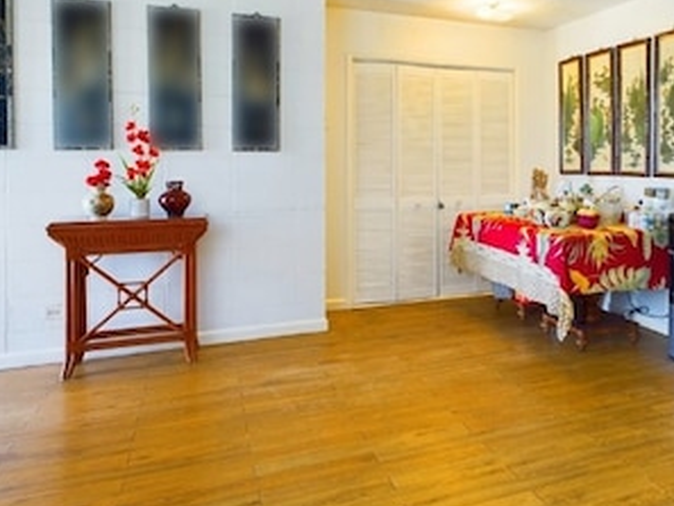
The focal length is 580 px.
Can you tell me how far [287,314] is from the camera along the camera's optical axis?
4.55 meters

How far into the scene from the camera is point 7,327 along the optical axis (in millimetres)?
4250

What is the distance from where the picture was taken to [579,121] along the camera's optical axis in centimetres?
480

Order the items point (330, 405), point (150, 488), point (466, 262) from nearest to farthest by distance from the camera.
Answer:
point (150, 488)
point (330, 405)
point (466, 262)

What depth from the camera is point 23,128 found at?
4136 mm

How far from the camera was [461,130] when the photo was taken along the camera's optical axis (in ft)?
17.1

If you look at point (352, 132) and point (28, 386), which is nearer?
point (28, 386)

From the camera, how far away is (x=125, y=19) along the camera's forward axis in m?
4.11

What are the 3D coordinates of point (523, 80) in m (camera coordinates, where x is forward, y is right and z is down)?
(5.26, 1.84, -1.71)

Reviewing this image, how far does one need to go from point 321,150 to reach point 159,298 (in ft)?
4.89

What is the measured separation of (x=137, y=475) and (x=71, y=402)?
3.43ft

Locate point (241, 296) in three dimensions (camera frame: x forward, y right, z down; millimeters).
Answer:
(4471, -614, 268)

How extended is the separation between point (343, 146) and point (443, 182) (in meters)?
0.98

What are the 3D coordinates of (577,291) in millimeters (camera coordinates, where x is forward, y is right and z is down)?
(3509, 1555, 245)

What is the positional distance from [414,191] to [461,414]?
2616 millimetres

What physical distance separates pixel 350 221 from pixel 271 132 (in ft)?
3.83

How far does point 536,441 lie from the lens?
261 cm

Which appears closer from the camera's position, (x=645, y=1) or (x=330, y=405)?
(x=330, y=405)

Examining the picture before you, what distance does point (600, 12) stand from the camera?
4.44 meters

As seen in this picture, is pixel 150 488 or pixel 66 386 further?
pixel 66 386

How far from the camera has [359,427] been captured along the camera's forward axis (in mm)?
2945

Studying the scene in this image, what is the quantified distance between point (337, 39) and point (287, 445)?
133 inches

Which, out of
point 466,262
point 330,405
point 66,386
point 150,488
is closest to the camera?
point 150,488
